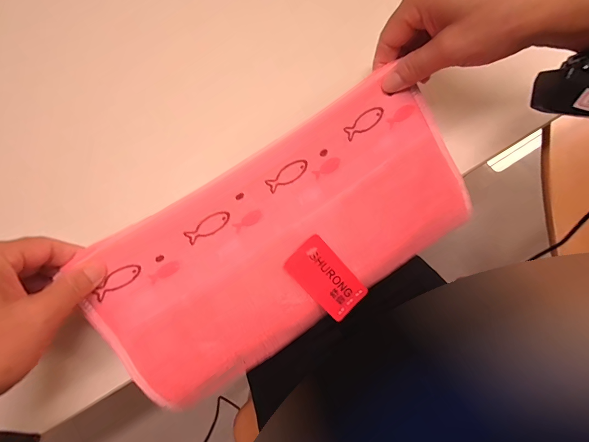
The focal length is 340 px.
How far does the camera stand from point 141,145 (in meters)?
0.712

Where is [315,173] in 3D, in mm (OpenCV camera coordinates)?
(18, -43, 300)

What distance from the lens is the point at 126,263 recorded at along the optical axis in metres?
0.279

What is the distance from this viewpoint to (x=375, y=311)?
56.7 centimetres

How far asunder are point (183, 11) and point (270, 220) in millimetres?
613

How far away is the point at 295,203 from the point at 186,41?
59.1 centimetres

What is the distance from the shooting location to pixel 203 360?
283mm

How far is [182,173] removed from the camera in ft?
2.460

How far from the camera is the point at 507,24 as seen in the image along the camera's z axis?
0.732ft

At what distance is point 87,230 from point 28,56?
1.082 feet

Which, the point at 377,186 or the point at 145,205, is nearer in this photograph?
the point at 377,186

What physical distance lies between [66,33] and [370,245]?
69.8 cm

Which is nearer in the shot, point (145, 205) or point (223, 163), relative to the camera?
point (145, 205)

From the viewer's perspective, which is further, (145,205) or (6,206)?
(145,205)

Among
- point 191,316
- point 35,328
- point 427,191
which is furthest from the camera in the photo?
point 427,191

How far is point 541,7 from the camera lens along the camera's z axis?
0.710 ft

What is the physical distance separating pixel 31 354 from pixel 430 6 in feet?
1.149

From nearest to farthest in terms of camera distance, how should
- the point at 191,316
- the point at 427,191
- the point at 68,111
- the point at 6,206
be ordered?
the point at 191,316 < the point at 427,191 < the point at 6,206 < the point at 68,111

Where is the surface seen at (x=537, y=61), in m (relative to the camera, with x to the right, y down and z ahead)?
(0.209, -0.138, 0.293)

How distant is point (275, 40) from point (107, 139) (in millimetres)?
410

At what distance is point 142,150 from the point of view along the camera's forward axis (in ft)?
2.339

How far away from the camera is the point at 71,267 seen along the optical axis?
0.258m

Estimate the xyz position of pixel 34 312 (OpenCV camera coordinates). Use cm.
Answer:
(-16.5, 5.8, 21.5)
